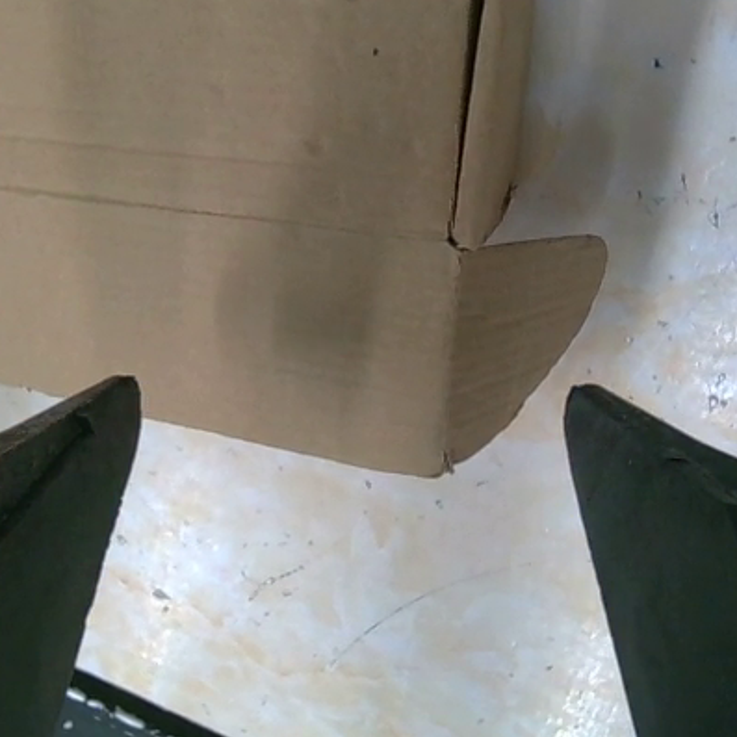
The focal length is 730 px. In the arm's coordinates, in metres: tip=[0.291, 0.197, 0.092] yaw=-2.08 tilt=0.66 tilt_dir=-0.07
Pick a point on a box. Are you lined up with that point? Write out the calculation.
Box: at (162, 117)
Spot straight below the gripper: (365, 374)
Gap right in the picture ≈ -0.046 m
Gap up in the picture ≈ 0.054 m
Picture right, in the arm's axes = (cos(yaw), sin(yaw)) = (cos(-2.08), sin(-2.08)) = (-0.487, -0.873)
Picture up, in the arm's axes = (-sin(yaw), cos(yaw)) = (0.873, -0.487)
Move = gap right * picture right + gap up * picture up = -0.046 * (-0.487, -0.873) + 0.054 * (0.873, -0.487) = (0.070, 0.014) m
Goal = tip + move = (0.291, 0.197) + (0.070, 0.014) = (0.361, 0.211) m
Distance to move = sqrt(0.070^2 + 0.014^2) = 0.071 m
Lined up (within 0.02 m)? 0.071 >= 0.02, so no
